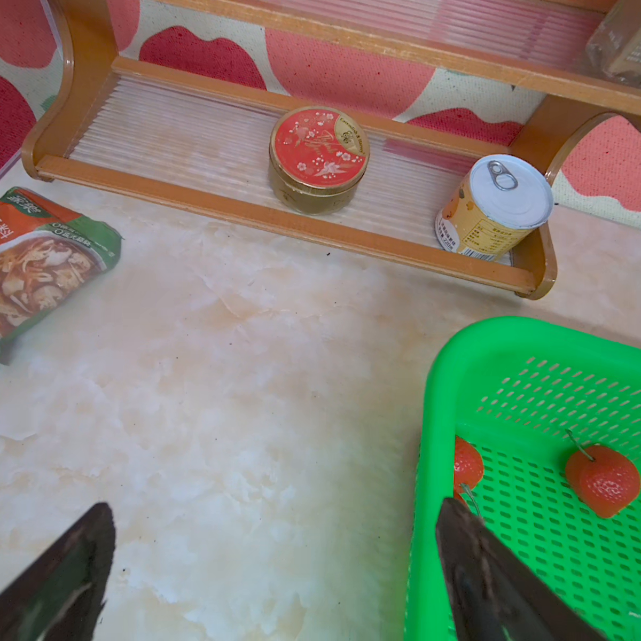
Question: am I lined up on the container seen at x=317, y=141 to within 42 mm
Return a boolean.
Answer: false

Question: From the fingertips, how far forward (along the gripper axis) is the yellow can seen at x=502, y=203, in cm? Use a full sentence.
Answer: Projected onto the approach axis, the distance from the fingertips to the yellow can seen at x=502, y=203 comes to 25.5 cm.

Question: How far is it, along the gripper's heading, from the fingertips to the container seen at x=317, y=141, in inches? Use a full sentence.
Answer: Only counting the approach direction, the container seen at x=317, y=141 is forward of the fingertip plane by 12.7 in.

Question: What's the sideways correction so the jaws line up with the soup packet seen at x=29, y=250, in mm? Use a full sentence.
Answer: The lateral shift required before the jaws line up with the soup packet seen at x=29, y=250 is 199 mm left.

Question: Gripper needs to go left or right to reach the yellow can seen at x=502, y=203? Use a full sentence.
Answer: The side of the gripper that the yellow can seen at x=502, y=203 is on is the right.

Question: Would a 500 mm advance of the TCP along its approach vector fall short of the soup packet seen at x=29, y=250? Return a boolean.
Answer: false

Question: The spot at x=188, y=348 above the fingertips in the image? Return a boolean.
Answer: True.

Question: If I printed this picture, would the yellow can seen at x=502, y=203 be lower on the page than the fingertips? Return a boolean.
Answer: False.

